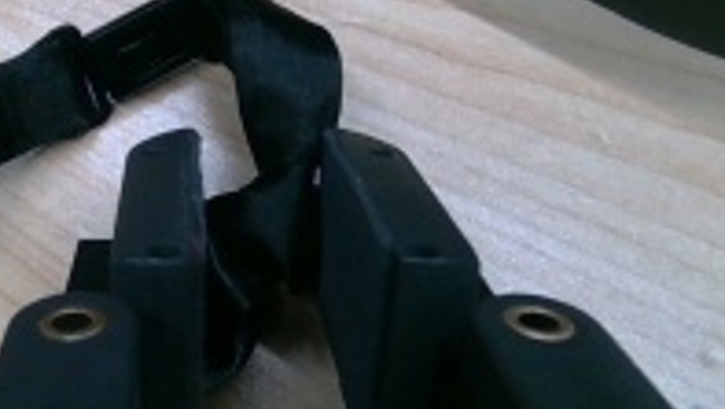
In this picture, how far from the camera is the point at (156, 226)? Depth: 7.5cm.
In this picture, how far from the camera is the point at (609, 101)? Depth: 13.4cm.
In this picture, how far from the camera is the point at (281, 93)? Depth: 9.9cm.
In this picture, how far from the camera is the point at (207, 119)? Depth: 10.8cm.
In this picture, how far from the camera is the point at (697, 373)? Depth: 11.8cm.
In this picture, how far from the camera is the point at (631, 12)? Depth: 13.9cm.
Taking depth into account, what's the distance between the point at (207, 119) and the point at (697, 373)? It's about 7.3cm.
